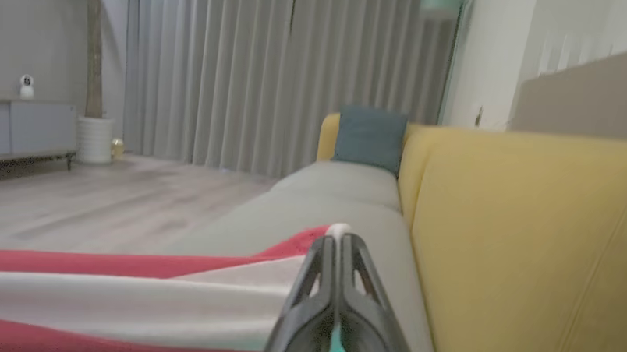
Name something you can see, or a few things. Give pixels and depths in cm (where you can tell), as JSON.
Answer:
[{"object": "garment", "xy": [29, 342]}, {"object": "teal cushion", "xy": [369, 140], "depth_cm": 259.5}, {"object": "yellow backrest", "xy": [614, 295], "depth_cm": 28.4}]

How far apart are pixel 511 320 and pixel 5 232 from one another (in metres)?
1.95

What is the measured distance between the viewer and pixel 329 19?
3.53 m

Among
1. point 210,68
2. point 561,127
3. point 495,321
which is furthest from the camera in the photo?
point 210,68

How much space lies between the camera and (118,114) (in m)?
3.77

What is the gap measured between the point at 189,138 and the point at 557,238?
3.79 meters

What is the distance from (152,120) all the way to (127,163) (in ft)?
1.94

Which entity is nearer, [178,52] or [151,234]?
[151,234]

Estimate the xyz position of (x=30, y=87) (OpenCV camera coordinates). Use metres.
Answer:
(-1.947, -0.603, 2.774)

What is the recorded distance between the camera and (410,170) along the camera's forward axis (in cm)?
176.4

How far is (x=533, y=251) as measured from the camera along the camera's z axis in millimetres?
364

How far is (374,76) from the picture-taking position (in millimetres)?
3524

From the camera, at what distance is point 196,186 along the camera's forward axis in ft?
9.50

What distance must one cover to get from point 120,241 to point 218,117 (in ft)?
7.35

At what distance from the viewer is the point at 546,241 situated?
0.35 metres

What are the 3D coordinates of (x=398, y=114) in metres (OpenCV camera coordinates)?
(0.582, -0.412, 2.645)

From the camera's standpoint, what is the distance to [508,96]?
5.283 ft

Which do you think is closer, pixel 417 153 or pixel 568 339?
pixel 568 339
